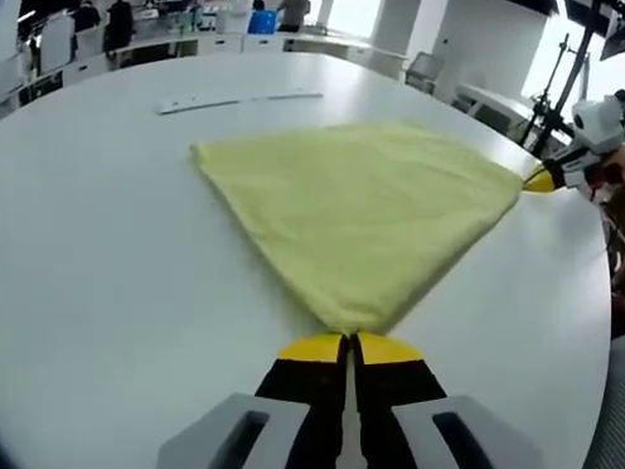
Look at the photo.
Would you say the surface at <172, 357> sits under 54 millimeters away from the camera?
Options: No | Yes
No

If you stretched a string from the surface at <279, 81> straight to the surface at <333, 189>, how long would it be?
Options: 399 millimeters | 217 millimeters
399 millimeters

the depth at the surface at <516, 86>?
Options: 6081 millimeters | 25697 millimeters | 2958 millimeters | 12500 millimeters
2958 millimeters

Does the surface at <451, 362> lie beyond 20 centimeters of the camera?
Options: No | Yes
No

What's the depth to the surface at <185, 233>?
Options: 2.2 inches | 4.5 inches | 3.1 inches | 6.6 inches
6.6 inches

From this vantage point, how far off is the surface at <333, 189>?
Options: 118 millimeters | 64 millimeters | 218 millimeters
218 millimeters

